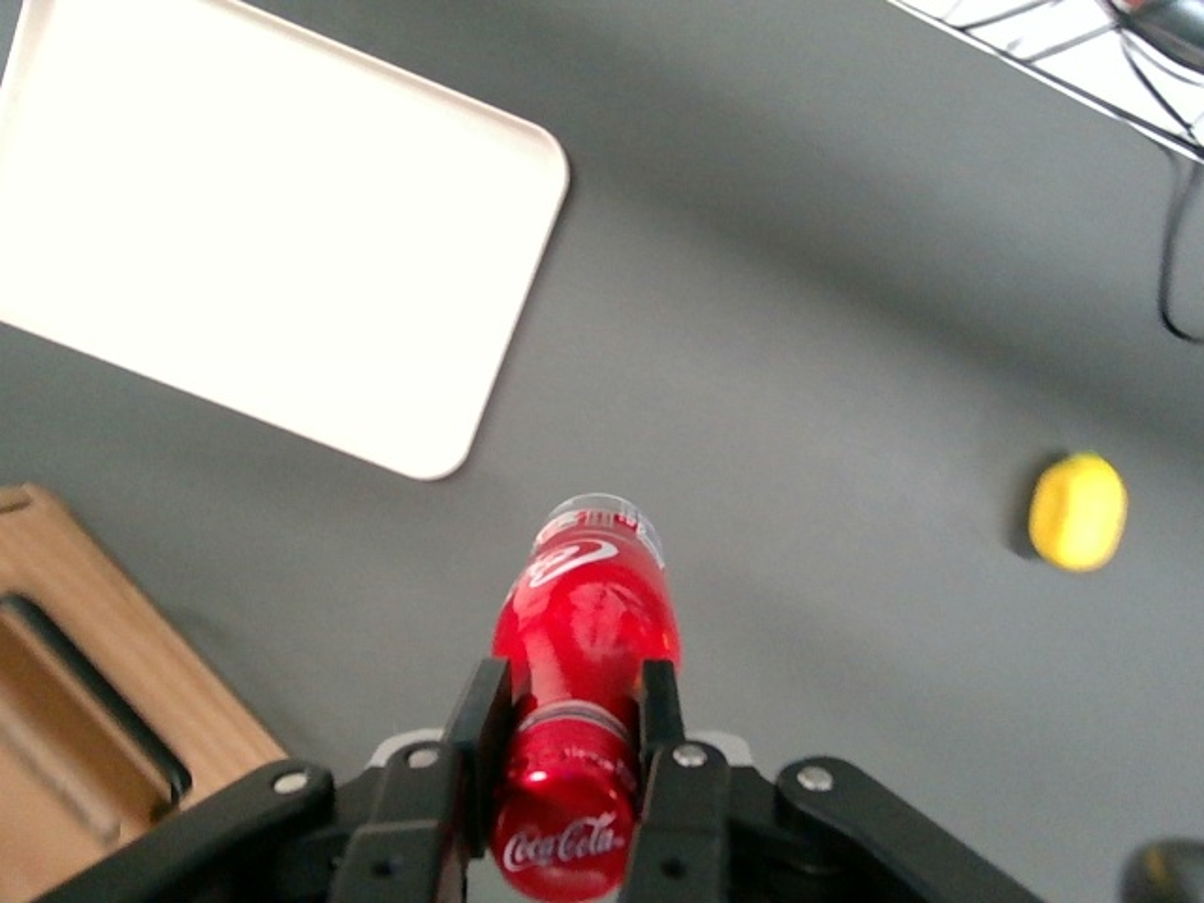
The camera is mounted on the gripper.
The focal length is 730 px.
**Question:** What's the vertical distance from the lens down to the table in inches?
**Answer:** About 21.1 inches

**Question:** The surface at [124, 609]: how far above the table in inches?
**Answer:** About 1.0 inches

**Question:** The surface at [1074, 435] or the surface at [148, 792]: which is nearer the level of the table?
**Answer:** The surface at [1074, 435]

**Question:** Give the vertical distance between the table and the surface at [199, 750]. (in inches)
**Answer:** About 2.3 inches

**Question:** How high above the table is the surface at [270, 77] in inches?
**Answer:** About 0.0 inches

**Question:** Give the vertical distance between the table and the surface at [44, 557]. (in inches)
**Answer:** About 1.9 inches

